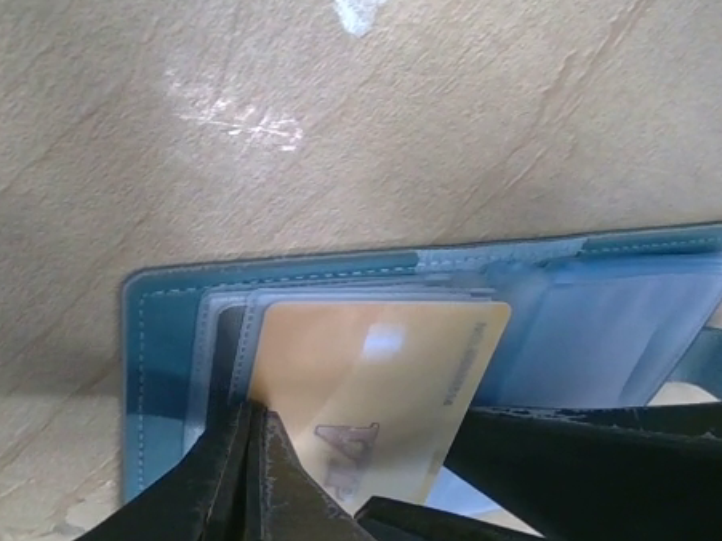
Input: find the forward offset of the gold card near x=369, y=365 from the fingertips along the tool axis
Use mm.
Output: 9 mm.
Input: How far should you strafe to line up with the gold card near x=369, y=365 in mm?
Output: 25 mm to the right, approximately.
Input: Looking at the image, is the card holder near x=553, y=276 situated on the gripper's left or right?
Output: It's right for the card holder near x=553, y=276.
